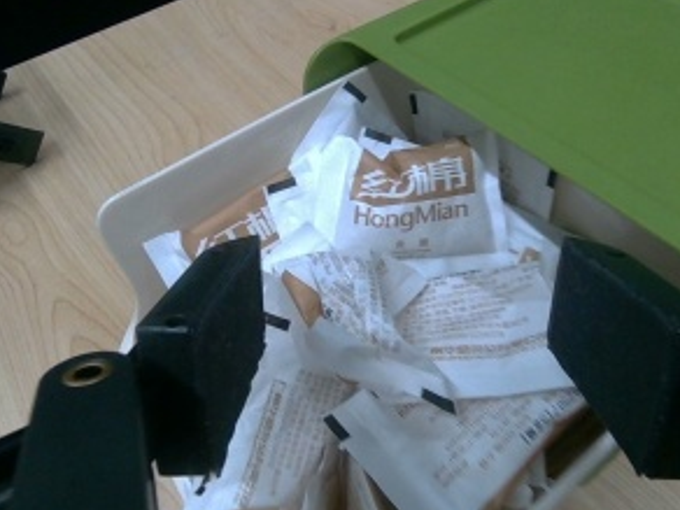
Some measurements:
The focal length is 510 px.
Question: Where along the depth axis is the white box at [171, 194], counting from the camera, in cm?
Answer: 16.3

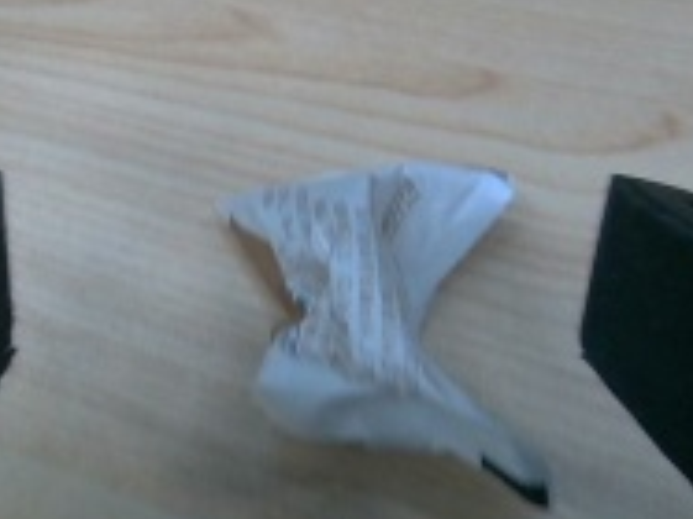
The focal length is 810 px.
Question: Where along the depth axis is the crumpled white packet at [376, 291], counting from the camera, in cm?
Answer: 10.8

